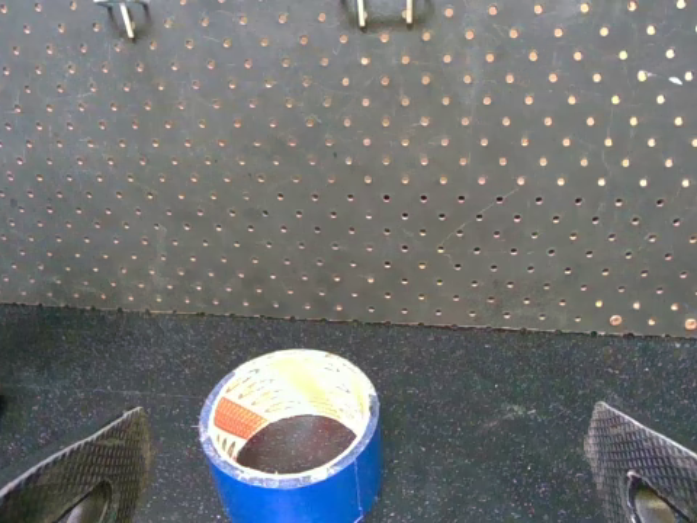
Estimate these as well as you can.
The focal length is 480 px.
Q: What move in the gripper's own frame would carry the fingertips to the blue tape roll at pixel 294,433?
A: 4.8 cm to the left, 15.1 cm down and 13.0 cm forward, relative to the hand.
